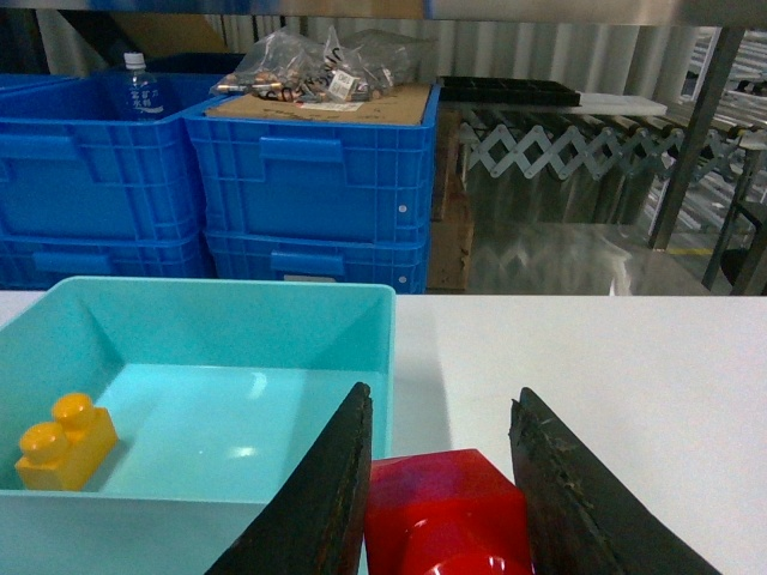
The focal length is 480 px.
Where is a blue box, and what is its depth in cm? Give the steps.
Location: (315, 180)
Endpoints: (204, 180), (433, 164)
Apparent size = sqrt((433 - 204)^2 + (180 - 164)^2) = 230 px
Physical size ≈ 30.7 cm
Distance from the camera = focal length * physical size / apparent size = 480 * 30.7 / 230 = 64.1 cm
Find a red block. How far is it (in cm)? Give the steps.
Location: (446, 514)
Endpoints: (367, 512), (525, 512)
Apparent size = 525 - 367 = 158 px
Physical size ≈ 2.8 cm
Distance from the camera = focal length * physical size / apparent size = 480 * 2.8 / 158 = 8.5 cm
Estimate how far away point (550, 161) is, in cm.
149.4
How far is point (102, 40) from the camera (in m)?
1.30
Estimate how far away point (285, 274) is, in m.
0.69
